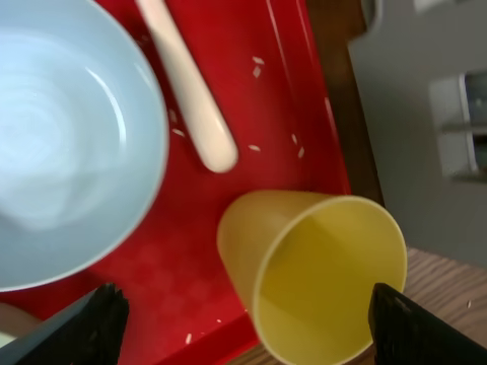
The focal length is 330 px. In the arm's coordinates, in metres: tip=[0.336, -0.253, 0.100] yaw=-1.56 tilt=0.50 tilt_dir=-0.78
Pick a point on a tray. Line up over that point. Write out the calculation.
Tray: pixel (164, 265)
Where the gripper would land: (180, 221)
Gap right in the image ≈ -0.010 m
Gap up in the image ≈ -0.026 m
Image right, in the arm's axes = (cos(yaw), sin(yaw)) = (cos(-1.56), sin(-1.56)) = (0.011, -1.000)
Image up, in the arm's axes = (-sin(yaw), cos(yaw)) = (1.000, 0.011)
Move = gap right × image right + gap up × image up = -0.010 × (0.011, -1.000) + (-0.026) × (1.000, 0.011) = (-0.026, 0.010) m
Goal = tip + move = (0.336, -0.253) + (-0.026, 0.010) = (0.310, -0.243) m
Distance to move = √((-0.026)² + 0.010²) = 0.028 m
Lined up before the move (within 0.02 m)? 0.028 ≥ 0.02, so no
